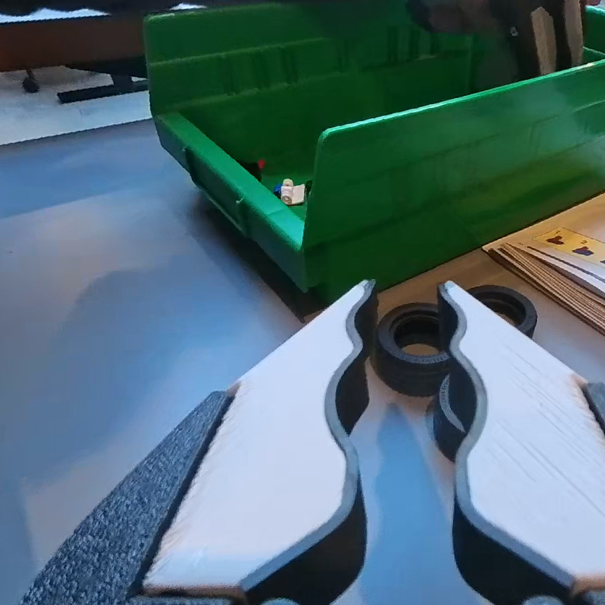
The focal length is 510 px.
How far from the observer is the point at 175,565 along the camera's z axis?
0.221 feet

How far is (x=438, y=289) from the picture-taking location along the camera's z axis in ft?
0.418

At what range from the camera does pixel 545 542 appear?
0.195ft

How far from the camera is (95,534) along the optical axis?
7.4 cm

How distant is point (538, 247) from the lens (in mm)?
277

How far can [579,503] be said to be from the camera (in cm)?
6.3
